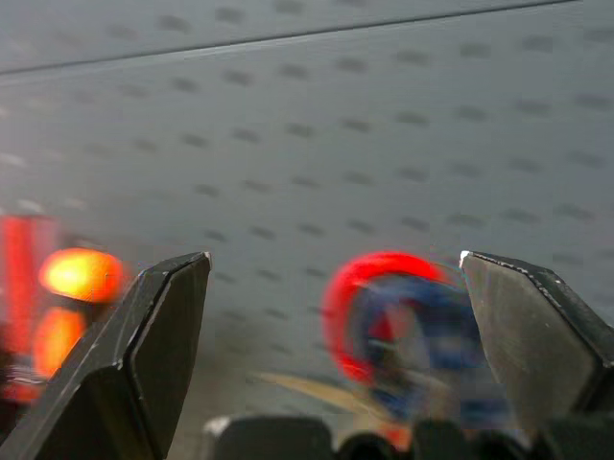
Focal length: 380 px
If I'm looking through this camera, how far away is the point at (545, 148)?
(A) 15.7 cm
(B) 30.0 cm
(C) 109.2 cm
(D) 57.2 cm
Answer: A
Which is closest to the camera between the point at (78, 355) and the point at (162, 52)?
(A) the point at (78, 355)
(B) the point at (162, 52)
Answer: A
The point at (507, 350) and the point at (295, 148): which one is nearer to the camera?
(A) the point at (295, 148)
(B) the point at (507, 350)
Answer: B
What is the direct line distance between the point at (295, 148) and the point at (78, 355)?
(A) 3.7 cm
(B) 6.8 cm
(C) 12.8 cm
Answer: C
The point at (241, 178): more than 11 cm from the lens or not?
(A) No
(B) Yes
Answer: B
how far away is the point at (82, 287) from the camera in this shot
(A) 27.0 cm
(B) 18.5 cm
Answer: B
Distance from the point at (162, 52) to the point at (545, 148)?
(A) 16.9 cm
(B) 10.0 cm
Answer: A
